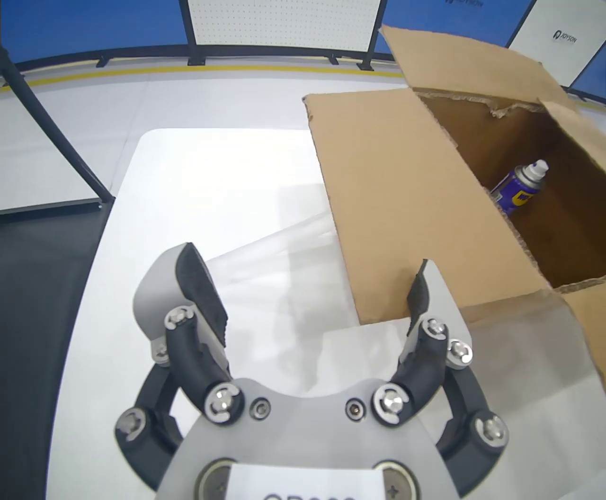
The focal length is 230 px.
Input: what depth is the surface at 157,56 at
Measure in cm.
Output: 169 centimeters
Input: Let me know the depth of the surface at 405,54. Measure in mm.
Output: 258 millimeters
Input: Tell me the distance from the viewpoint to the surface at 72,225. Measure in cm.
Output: 51 centimeters
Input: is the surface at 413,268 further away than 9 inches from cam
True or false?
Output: False
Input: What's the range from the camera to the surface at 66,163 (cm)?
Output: 109 centimeters
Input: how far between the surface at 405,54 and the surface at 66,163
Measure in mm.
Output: 1628 millimeters
